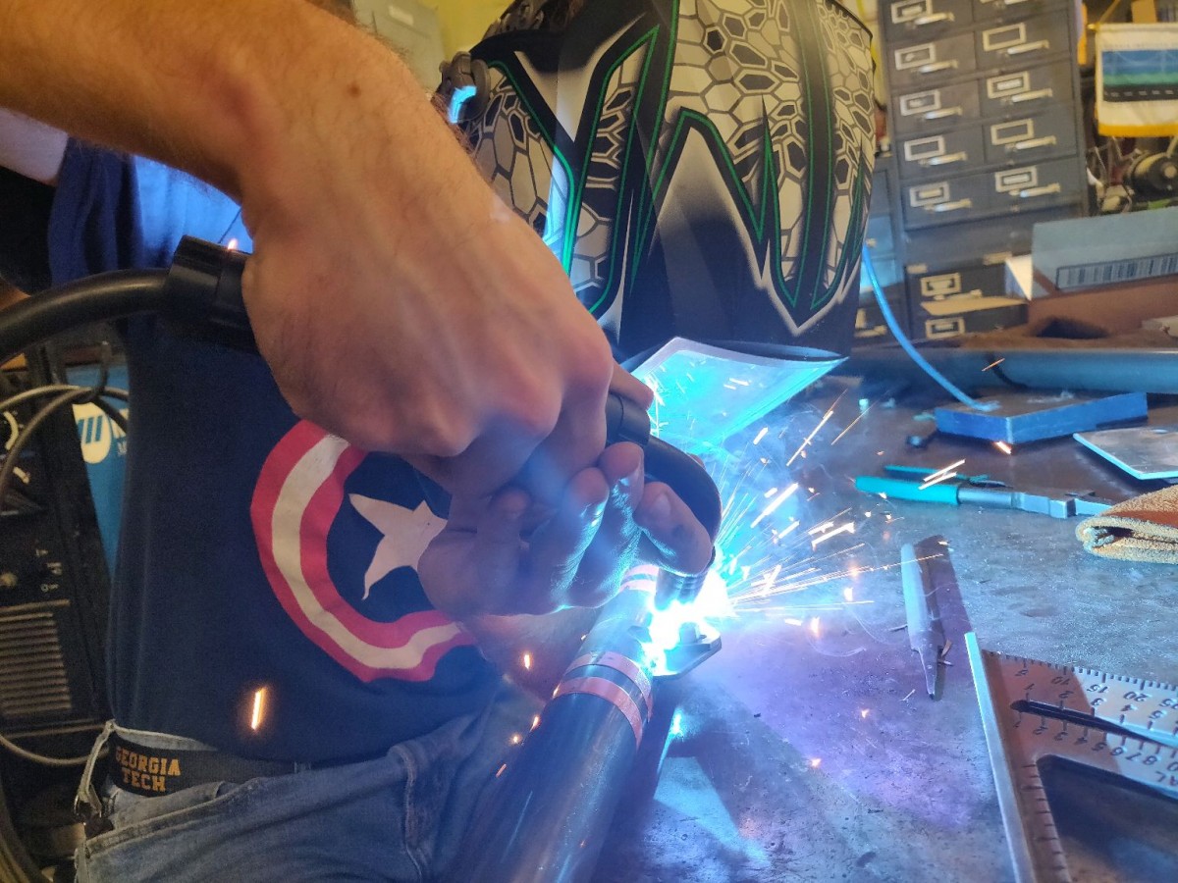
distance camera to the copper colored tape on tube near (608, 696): 45.3 cm
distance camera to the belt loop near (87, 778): 55.0 cm
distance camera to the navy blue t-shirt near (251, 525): 54.1 cm
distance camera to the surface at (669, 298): 54.7 cm
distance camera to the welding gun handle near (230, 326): 32.0 cm
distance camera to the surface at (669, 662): 53.4 cm
